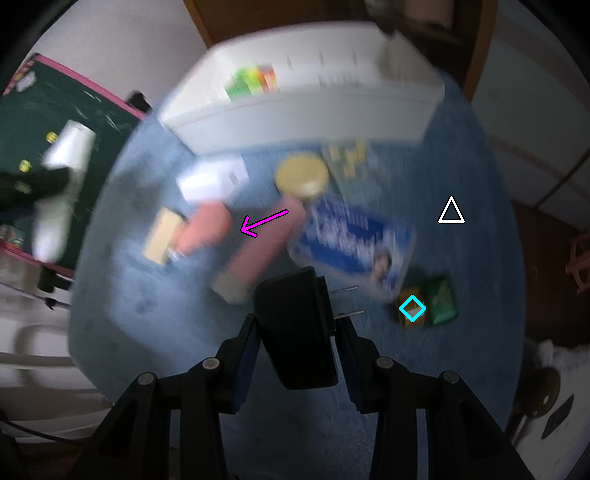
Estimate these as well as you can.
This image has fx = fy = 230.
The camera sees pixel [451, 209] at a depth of 19 cm.
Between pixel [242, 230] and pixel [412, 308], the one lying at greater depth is pixel [242, 230].
